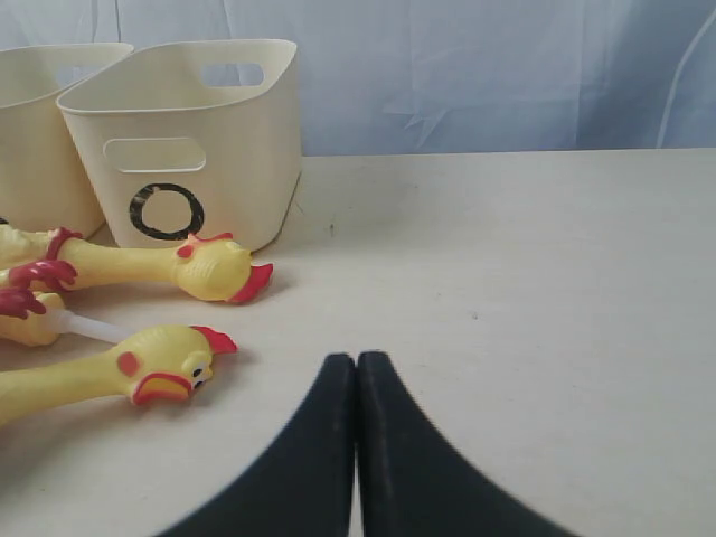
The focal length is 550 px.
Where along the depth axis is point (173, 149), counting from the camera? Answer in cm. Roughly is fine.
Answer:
The image puts point (173, 149) at a depth of 45 centimetres.
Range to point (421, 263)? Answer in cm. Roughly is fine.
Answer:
Relative to the camera, point (421, 263) sits at a depth of 48 centimetres.
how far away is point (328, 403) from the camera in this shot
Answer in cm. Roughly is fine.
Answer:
The depth of point (328, 403) is 9 centimetres.
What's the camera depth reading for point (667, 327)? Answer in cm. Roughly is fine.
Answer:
In this image, the depth of point (667, 327) is roughly 40 centimetres.
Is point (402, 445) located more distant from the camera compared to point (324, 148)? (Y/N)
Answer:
N
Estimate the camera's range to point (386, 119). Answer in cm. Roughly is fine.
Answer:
From the lens, point (386, 119) is about 81 centimetres away.
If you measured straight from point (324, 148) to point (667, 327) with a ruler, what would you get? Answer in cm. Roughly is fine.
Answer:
The 3D distance between point (324, 148) and point (667, 327) comes to 56 centimetres.
